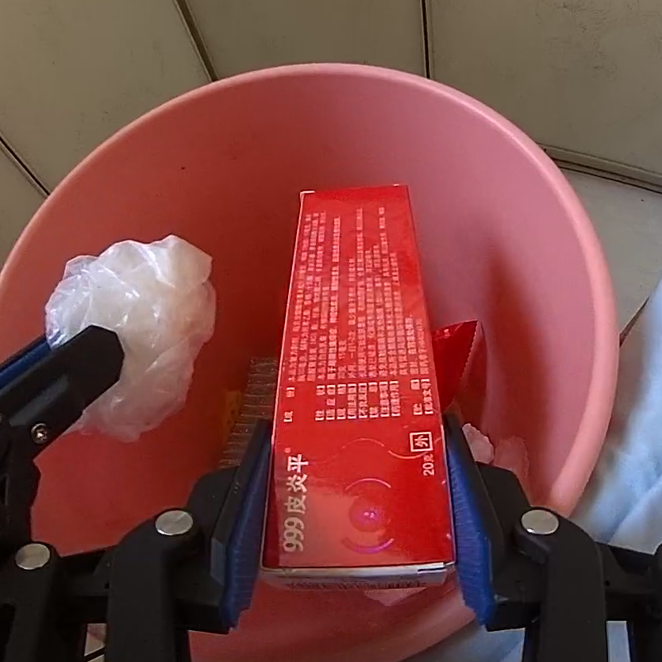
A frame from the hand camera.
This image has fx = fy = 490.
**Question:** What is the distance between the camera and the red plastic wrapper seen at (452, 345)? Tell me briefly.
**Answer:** Roughly 0.234 metres.

